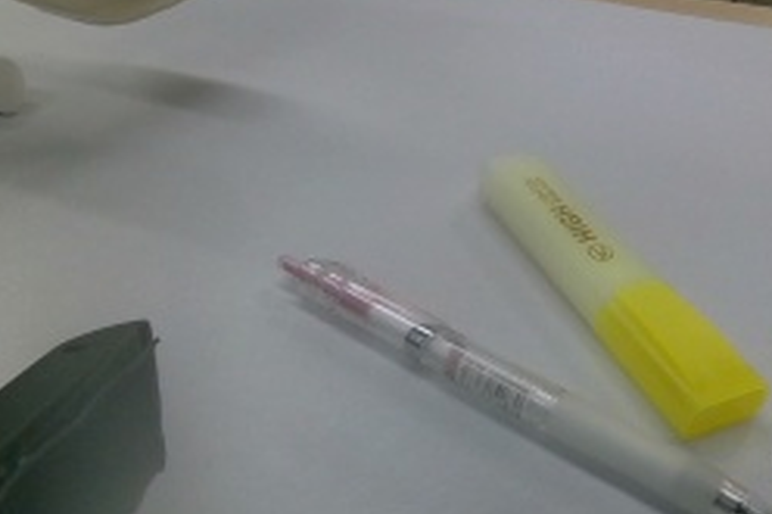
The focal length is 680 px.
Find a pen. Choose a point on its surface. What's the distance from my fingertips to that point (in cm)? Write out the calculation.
Where the fingertips would meet: pixel (460, 340), depth ≈ 11.2 cm
Pen: pixel (642, 465), depth ≈ 14.9 cm
Ahead = object depth − fingertip depth = 14.9 − 11.2 = 3.7 cm
Right of the fingertips ≈ 4.3 cm
Down from the fingertips ≈ 3.0 cm
Straight-line distance = √(ahead² + right² + down²) = √(3.7² + 4.3² + 3.0²) = 6.4 cm
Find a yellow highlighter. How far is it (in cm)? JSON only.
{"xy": [701, 387], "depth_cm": 15.7}
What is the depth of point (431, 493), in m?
0.152
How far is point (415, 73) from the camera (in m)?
0.325
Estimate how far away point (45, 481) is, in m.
0.065
